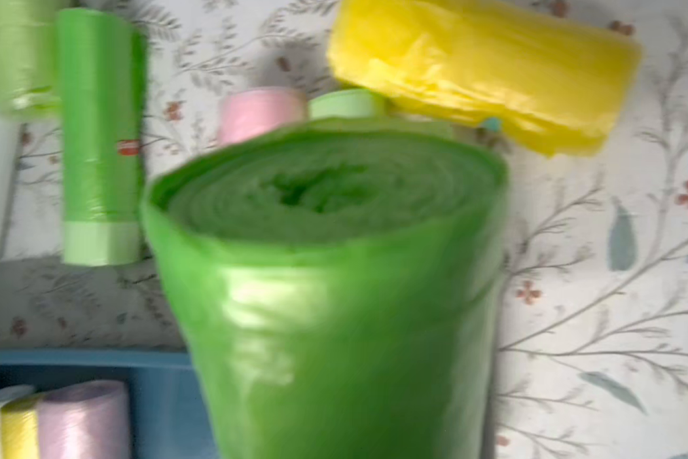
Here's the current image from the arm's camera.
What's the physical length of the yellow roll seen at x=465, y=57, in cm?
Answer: About 13.0 cm
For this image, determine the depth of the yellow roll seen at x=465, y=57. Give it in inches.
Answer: About 7.6 in
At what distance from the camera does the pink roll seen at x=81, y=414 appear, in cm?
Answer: About 27.8 cm
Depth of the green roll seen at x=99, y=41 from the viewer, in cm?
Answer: About 26.5 cm
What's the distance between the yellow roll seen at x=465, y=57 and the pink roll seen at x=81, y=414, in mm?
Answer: About 297 mm
